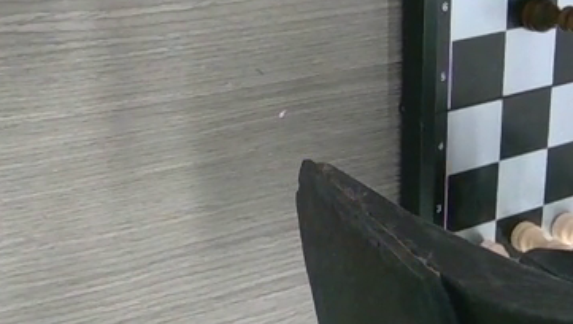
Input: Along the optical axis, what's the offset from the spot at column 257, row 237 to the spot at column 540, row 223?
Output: About 73 millimetres further away.
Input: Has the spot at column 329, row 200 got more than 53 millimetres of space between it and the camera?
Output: Yes
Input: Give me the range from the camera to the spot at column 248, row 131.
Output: Close to 299 millimetres.
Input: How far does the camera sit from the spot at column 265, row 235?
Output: 321 millimetres from the camera.
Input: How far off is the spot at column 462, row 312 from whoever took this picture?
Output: Looks like 81 millimetres.
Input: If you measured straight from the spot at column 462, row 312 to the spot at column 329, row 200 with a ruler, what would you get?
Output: Close to 51 millimetres.
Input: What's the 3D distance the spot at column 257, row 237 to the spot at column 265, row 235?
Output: I'd say 4 millimetres.
